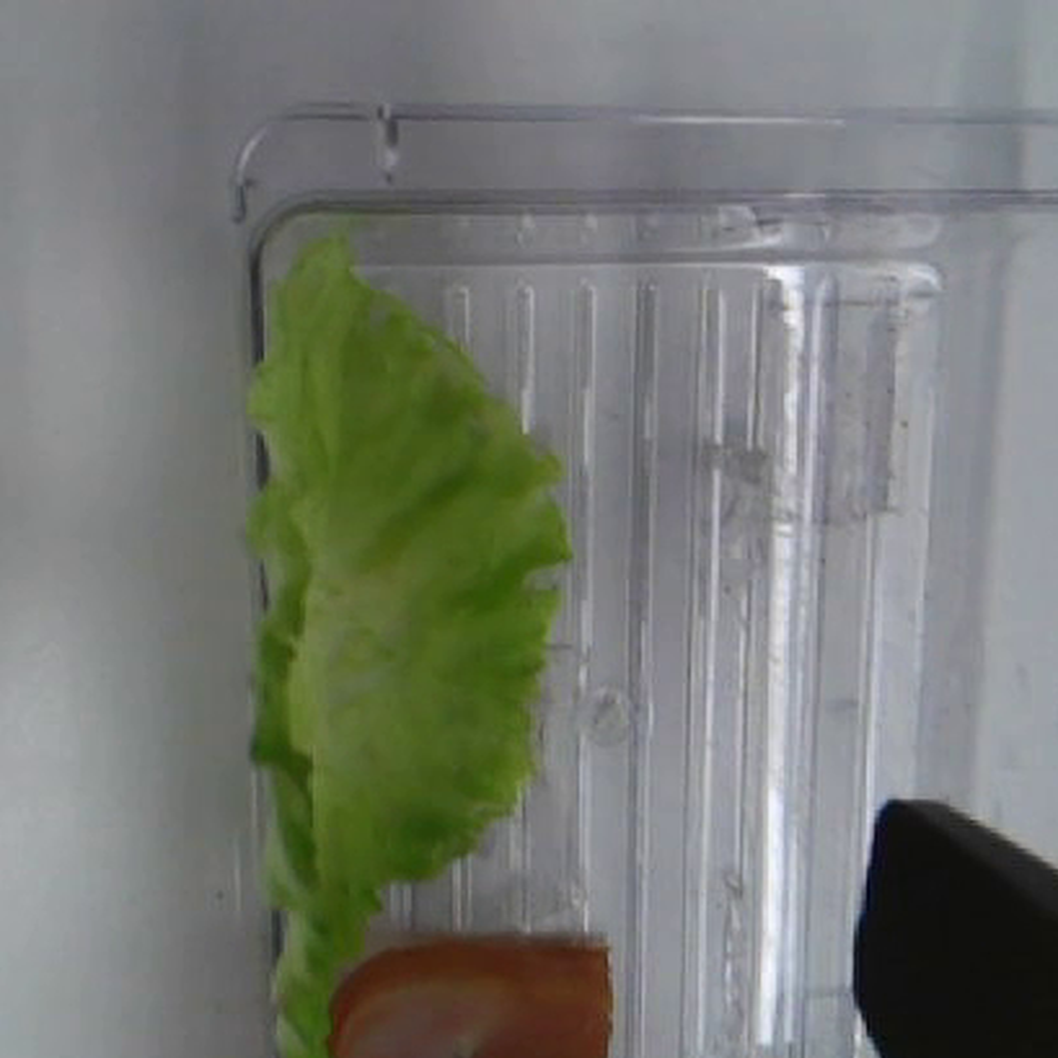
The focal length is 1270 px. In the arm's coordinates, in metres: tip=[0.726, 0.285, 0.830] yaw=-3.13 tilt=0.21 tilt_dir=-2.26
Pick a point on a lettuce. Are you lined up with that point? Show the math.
Lettuce: at (407, 523)
Where the gripper would land: (272, 629)
Gap right in the picture ≈ 0.022 m
Gap up in the picture ≈ 0.020 m
Picture right, in the arm's axes = (cos(yaw), sin(yaw)) = (cos(-3.13), sin(-3.13)) = (-1.000, -0.012)
Picture up, in the arm's axes = (-sin(yaw), cos(yaw)) = (0.012, -1.000)
Move = gap right × picture right + gap up × picture up = 0.022 × (-1.000, -0.012) + 0.020 × (0.012, -1.000) = (-0.022, -0.020) m
Target = tip + move = (0.726, 0.285) + (-0.022, -0.020) = (0.704, 0.265) m
Distance to move = √((-0.022)² + (-0.020)²) = 0.030 m
Lined up (within 0.02 m)? 0.030 ≥ 0.02, so no
